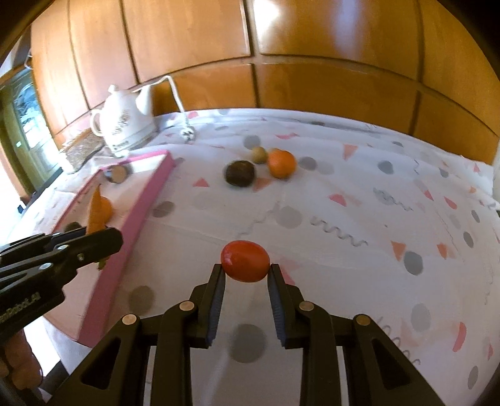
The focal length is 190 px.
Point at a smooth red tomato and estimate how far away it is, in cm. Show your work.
Location: (245, 261)
Endpoints: (220, 261), (270, 261)
Size in the image = 270 − 220 = 50 px
Actual size ≈ 3.0 cm
Distance = focal length × actual size / size in the image = 190 × 3.0 / 50 = 11.4 cm
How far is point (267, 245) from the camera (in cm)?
18.7
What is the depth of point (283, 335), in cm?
6.8
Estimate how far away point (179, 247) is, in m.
0.191
